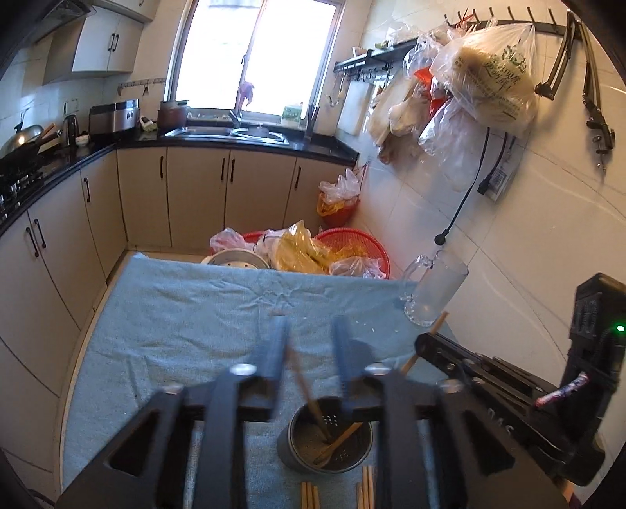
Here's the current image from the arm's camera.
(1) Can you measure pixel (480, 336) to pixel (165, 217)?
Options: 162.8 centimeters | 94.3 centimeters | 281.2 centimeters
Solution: 162.8 centimeters
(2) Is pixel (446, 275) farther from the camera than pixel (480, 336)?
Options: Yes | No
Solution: No
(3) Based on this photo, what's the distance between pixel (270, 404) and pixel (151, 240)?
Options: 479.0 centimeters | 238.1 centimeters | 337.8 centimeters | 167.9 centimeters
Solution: 167.9 centimeters
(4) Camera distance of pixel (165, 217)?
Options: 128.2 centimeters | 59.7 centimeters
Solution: 128.2 centimeters
